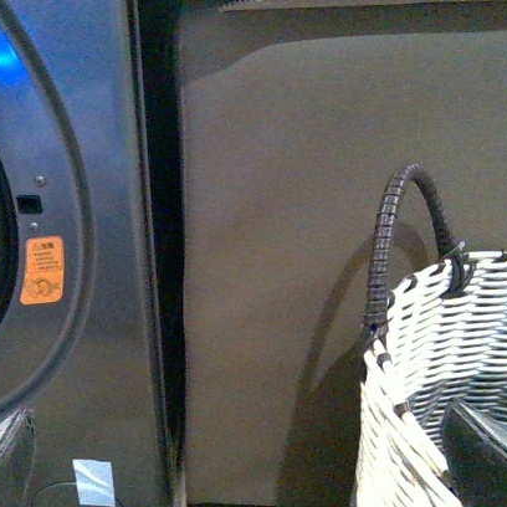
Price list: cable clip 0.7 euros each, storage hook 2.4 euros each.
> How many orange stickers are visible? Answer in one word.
One
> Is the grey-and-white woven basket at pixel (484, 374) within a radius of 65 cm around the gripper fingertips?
Yes.
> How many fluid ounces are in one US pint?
There are 16 US fluid ounces in one US pint.
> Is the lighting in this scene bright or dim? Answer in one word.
Dim
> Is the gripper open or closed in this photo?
The gripper looks open, with its tips apart at the two lower corners.
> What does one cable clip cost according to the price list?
0.7 euros
